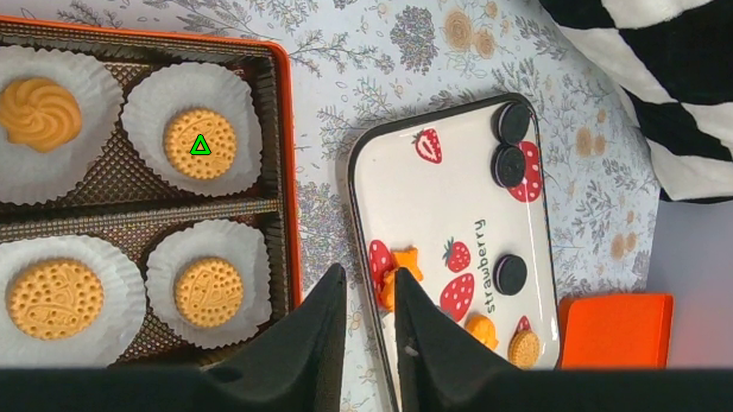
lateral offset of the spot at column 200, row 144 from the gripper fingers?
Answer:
About 11.8 centimetres left, I think.
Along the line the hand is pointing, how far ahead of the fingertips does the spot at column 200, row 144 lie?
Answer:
Approx. 17.2 centimetres.
